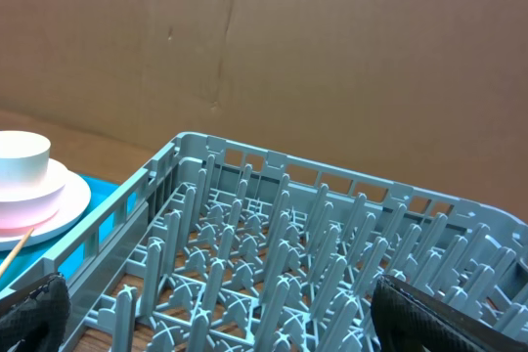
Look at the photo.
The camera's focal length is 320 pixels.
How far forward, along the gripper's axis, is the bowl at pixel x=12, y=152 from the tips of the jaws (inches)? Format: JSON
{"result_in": 9.7}
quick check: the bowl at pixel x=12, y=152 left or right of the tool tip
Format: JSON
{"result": "left"}
